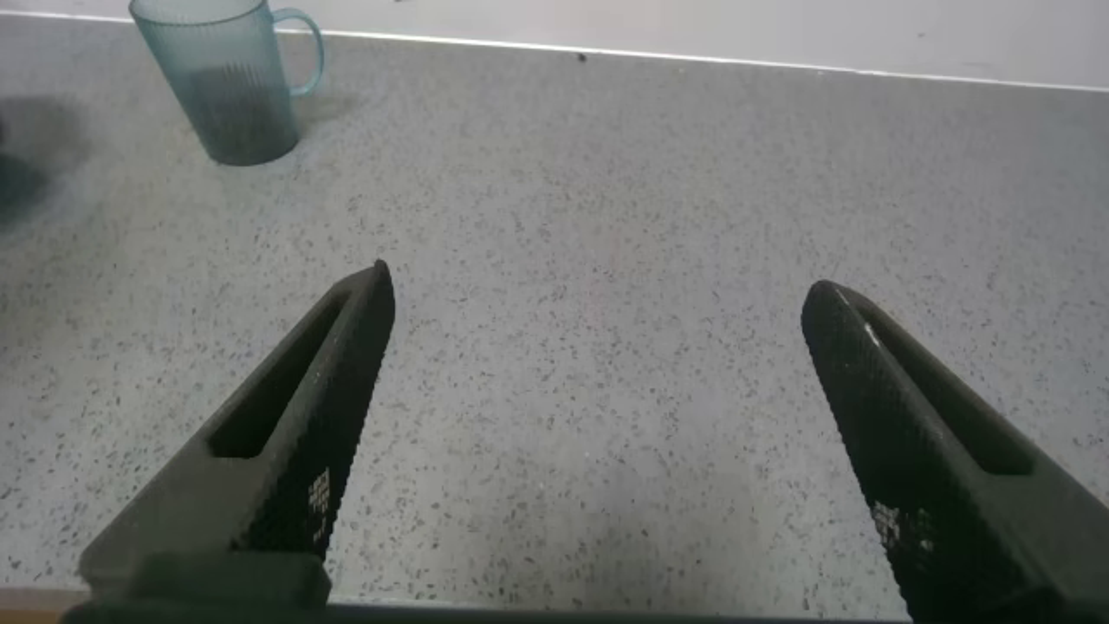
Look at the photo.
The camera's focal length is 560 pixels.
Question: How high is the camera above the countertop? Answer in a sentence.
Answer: The camera is 26.0 cm above the countertop.

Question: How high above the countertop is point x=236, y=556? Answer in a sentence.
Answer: Point x=236, y=556 is 19.4 cm above the countertop.

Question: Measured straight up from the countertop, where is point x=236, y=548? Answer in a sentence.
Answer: Measured up from the countertop, point x=236, y=548 is at 19.3 cm.

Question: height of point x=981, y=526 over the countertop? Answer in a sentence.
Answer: Measured up from the countertop, point x=981, y=526 is at 19.3 cm.

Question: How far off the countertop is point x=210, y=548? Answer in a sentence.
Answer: Measured up from the countertop, point x=210, y=548 is at 19.4 cm.

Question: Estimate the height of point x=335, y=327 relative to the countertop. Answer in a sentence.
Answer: Measured up from the countertop, point x=335, y=327 is at 18.3 cm.

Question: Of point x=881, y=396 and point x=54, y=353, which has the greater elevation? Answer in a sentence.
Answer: Of point x=881, y=396 and point x=54, y=353, point x=881, y=396 is higher.

